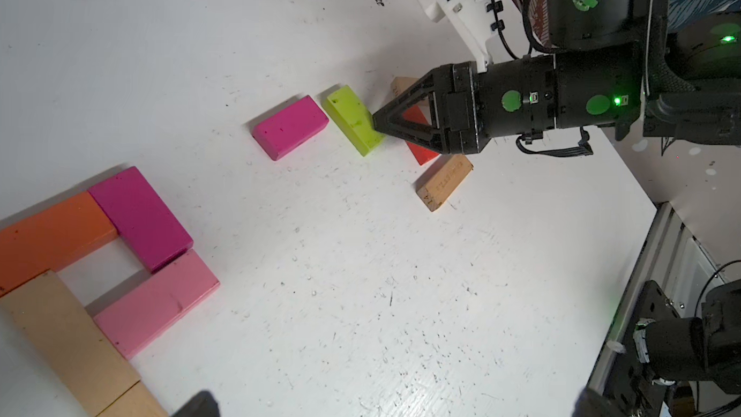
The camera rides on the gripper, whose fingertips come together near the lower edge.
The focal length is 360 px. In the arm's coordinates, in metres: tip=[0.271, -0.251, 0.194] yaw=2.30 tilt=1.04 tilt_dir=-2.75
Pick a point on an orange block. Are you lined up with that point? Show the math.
Orange block: pixel (36, 242)
Where the gripper would land, going straight down: (260, 403)
Offset right in the picture ≈ -0.134 m
Offset up in the picture ≈ 0.073 m
Picture right, in the arm's axes = (cos(yaw), sin(yaw)) = (cos(2.30), sin(2.30)) = (-0.666, 0.746)
Picture up, in the arm's axes = (-sin(yaw), cos(yaw)) = (-0.746, -0.666)
Move = offset right * picture right + offset up * picture up = -0.134 * (-0.666, 0.746) + 0.073 * (-0.746, -0.666) = (0.035, -0.149) m
New position = tip + move = (0.271, -0.251) + (0.035, -0.149) = (0.306, -0.400) m
Distance to move = sqrt(0.035^2 + (-0.149)^2) = 0.153 m
Lined up (within 0.02 m)? 0.153 >= 0.02, so no
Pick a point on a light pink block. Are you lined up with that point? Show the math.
Light pink block: pixel (159, 307)
Where the gripper would land, going straight down: (260, 403)
Offset right in the picture ≈ -0.069 m
Offset up in the picture ≈ 0.047 m
Picture right, in the arm's axes = (cos(yaw), sin(yaw)) = (cos(2.30), sin(2.30)) = (-0.666, 0.746)
Picture up, in the arm's axes = (-sin(yaw), cos(yaw)) = (-0.746, -0.666)
Move = offset right * picture right + offset up * picture up = -0.069 * (-0.666, 0.746) + 0.047 * (-0.746, -0.666) = (0.011, -0.083) m
New position = tip + move = (0.271, -0.251) + (0.011, -0.083) = (0.282, -0.334) m
Distance to move = sqrt(0.011^2 + (-0.083)^2) = 0.084 m
Lined up (within 0.02 m)? 0.084 >= 0.02, so no
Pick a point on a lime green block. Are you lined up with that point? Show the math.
Lime green block: pixel (352, 119)
Where the gripper would land, going straight down: (260, 403)
Offset right in the picture ≈ 0.044 m
Offset up in the picture ≈ 0.218 m
Picture right, in the arm's axes = (cos(yaw), sin(yaw)) = (cos(2.30), sin(2.30)) = (-0.666, 0.746)
Picture up, in the arm's axes = (-sin(yaw), cos(yaw)) = (-0.746, -0.666)
Move = offset right * picture right + offset up * picture up = 0.044 * (-0.666, 0.746) + 0.218 * (-0.746, -0.666) = (-0.192, -0.112) m
New position = tip + move = (0.271, -0.251) + (-0.192, -0.112) = (0.079, -0.363) m
Distance to move = sqrt((-0.192)^2 + (-0.112)^2) = 0.222 m
Lined up (within 0.02 m)? 0.222 >= 0.02, so no
